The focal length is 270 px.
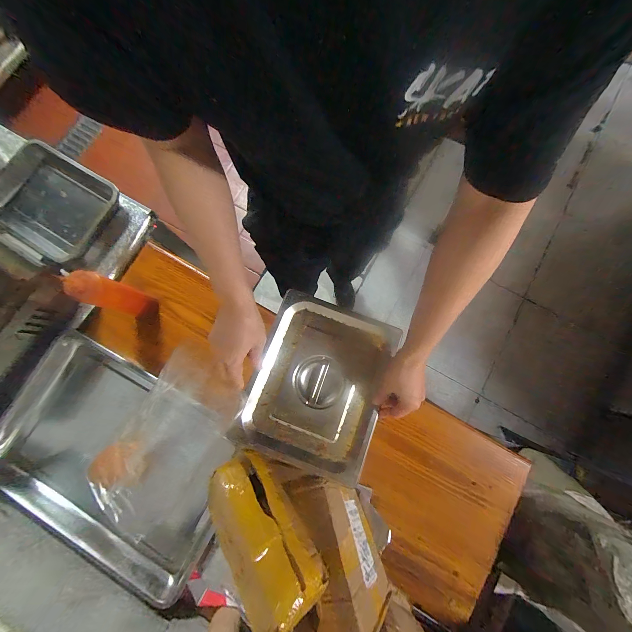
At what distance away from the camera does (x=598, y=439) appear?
1108mm

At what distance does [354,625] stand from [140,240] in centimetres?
98.6

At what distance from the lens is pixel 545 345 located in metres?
1.426

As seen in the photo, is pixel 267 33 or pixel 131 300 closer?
pixel 267 33

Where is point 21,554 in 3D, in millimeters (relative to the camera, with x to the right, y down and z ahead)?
(-626, 506, 569)

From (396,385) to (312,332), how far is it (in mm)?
203

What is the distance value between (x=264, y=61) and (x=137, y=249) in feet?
1.943

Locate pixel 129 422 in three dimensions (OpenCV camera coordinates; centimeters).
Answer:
(-37.2, 21.3, 53.5)

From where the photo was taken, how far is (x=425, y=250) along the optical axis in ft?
5.174

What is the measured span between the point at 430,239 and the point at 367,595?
158.1 centimetres

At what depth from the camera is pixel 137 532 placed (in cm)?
63.9

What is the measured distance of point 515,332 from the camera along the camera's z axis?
5.051 ft

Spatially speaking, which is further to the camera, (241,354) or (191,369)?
(191,369)

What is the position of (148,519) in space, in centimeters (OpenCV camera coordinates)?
(-41.1, 49.9, 65.5)

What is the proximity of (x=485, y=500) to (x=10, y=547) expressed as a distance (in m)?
1.071

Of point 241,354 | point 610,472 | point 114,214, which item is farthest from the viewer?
point 610,472

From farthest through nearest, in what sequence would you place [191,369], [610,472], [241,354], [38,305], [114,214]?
[610,472], [114,214], [38,305], [191,369], [241,354]

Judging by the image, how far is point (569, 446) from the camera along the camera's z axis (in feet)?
3.811

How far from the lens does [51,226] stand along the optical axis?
30.81 inches

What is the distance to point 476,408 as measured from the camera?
1458 mm

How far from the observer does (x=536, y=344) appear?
4.775 feet

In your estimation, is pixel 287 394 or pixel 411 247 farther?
pixel 411 247

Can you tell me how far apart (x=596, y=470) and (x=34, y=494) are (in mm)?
1855
